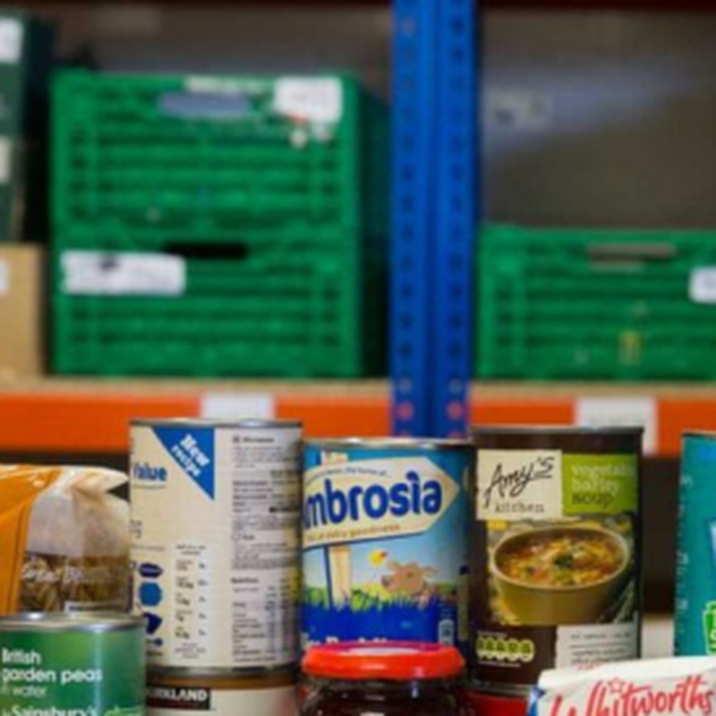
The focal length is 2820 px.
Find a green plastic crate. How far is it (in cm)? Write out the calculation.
Pixel: (223, 309)
Edges: (53, 312), (382, 304)
Size in pixels = sqrt((382 - 53)^2 + (312 - 304)^2) = 329 px
True size ≈ 39.9 cm
Distance = focal length * true size / size in pixels = 2820 * 39.9 / 329 = 342.0 cm
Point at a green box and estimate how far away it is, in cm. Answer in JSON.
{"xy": [628, 304], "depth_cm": 341.7}
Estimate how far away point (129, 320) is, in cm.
342.0
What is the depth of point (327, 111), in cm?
339.4
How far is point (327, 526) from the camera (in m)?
2.112
